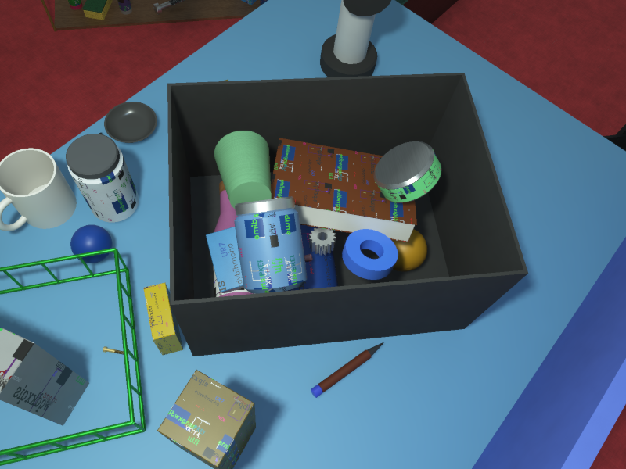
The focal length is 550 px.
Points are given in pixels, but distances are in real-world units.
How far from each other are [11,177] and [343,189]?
486mm

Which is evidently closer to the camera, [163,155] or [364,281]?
[364,281]

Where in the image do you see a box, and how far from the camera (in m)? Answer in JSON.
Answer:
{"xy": [210, 422], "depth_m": 0.547}

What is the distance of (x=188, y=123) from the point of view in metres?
0.774

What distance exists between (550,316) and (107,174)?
2.244 feet

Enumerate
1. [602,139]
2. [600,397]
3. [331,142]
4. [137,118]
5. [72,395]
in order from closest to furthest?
[600,397] < [72,395] < [331,142] < [137,118] < [602,139]

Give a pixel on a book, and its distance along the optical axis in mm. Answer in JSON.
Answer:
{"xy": [338, 190], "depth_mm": 735}

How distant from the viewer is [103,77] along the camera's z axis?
184.9 centimetres

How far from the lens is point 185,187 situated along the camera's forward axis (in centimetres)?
79.2

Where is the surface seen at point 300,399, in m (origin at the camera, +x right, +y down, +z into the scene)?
(-0.017, 0.228, 0.755)

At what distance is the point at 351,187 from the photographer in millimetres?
743

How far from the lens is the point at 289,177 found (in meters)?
0.738

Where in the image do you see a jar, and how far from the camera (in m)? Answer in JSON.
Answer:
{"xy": [102, 177], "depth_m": 0.741}

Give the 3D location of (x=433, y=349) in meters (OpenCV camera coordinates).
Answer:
(0.176, 0.169, 0.803)

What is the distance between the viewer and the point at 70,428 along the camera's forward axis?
71.4cm

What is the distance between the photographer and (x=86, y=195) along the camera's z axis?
0.777 m

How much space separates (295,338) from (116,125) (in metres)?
0.481

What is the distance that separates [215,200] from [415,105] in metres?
0.344

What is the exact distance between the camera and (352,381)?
0.772 meters

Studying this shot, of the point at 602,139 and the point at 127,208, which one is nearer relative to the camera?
the point at 127,208
